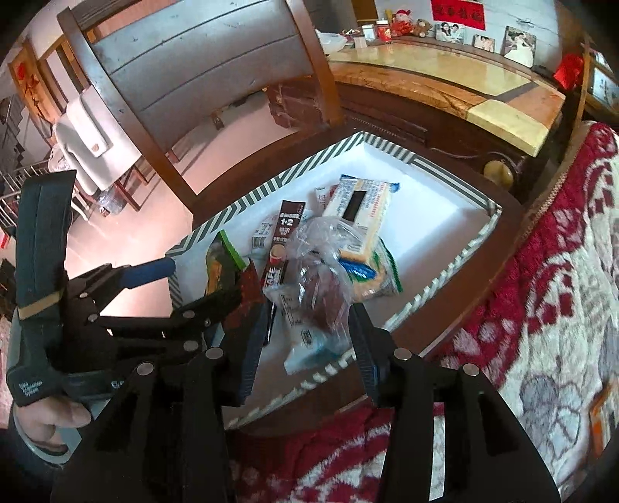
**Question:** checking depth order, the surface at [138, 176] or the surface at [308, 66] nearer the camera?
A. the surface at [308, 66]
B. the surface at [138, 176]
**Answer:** A

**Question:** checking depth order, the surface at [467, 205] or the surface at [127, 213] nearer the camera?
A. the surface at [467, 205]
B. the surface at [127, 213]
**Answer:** A

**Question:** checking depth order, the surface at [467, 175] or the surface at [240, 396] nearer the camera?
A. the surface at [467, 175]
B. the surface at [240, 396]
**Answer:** B

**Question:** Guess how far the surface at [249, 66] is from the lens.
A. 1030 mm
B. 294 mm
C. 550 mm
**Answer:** B

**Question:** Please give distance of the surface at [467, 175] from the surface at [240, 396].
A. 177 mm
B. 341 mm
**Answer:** B

